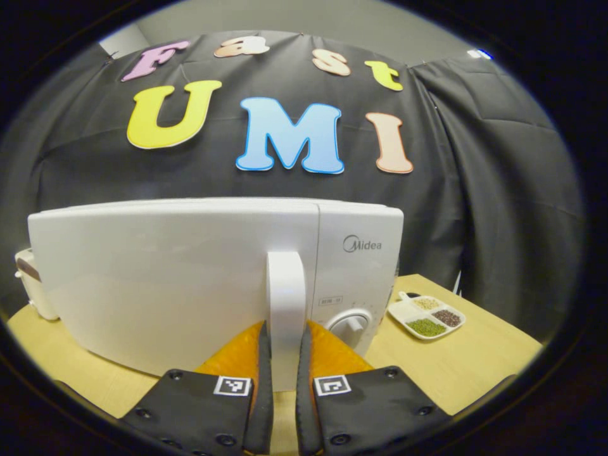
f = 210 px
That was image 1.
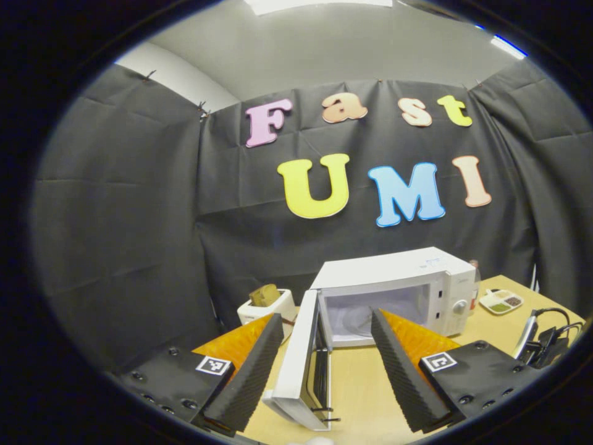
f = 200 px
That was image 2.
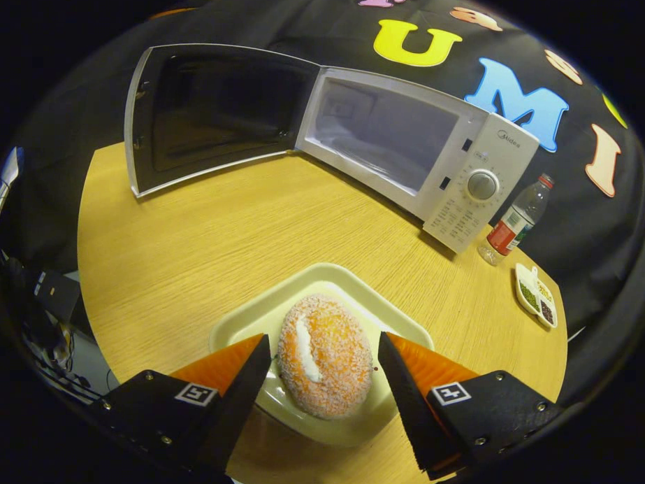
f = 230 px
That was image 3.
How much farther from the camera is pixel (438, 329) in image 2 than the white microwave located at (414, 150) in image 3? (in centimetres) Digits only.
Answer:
6.7
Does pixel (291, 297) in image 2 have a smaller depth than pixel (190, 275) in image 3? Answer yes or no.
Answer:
No
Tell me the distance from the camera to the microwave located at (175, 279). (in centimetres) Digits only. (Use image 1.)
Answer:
12.0
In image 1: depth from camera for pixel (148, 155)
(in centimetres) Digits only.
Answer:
46.7
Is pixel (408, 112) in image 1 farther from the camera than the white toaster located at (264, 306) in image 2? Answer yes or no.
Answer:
Yes
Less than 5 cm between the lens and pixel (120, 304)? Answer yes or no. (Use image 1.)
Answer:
No
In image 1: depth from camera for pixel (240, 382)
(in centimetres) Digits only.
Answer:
5.8
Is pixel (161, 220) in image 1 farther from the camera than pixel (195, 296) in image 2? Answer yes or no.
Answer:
No
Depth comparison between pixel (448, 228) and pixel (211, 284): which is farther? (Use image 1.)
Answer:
pixel (448, 228)
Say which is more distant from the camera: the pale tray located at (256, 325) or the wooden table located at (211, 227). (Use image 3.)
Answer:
wooden table
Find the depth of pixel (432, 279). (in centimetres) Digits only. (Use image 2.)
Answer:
39.0
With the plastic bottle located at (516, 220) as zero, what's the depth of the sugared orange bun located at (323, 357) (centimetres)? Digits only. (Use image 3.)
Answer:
-16.6
